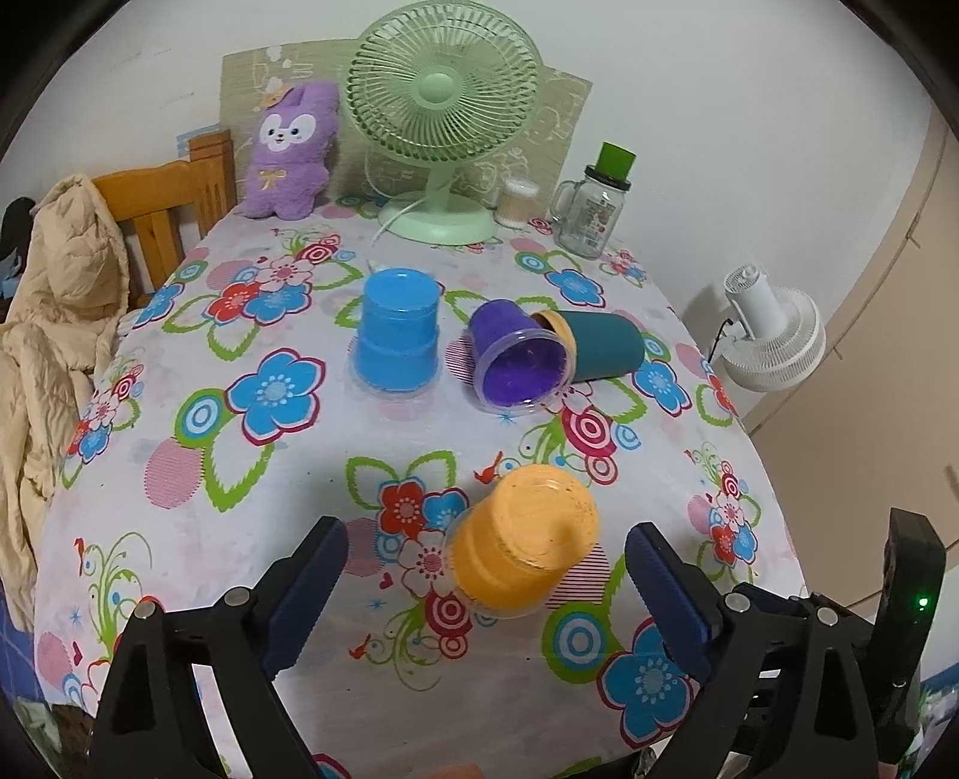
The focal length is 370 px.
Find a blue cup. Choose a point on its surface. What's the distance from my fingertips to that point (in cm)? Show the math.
Where the fingertips would meet: pixel (482, 514), depth ≈ 13.1 cm
Blue cup: pixel (397, 333), depth ≈ 23.5 cm
Forward = object depth - fingertip depth = 23.5 - 13.1 = 10.4 cm
Right of the fingertips ≈ -5.6 cm
Down from the fingertips ≈ -9.1 cm
Distance = sqrt(forward^2 + right^2 + down^2) = sqrt(10.4^2 + (-5.6)^2 + (-9.1)^2) = 14.9 cm
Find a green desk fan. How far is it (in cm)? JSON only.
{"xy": [444, 114], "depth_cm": 27.8}
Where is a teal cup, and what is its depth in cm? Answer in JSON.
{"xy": [603, 345], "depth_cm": 30.3}
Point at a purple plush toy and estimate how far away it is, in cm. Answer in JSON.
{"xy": [291, 153], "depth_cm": 35.5}
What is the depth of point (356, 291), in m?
0.35
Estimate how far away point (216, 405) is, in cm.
23.3
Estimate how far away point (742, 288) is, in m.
0.57
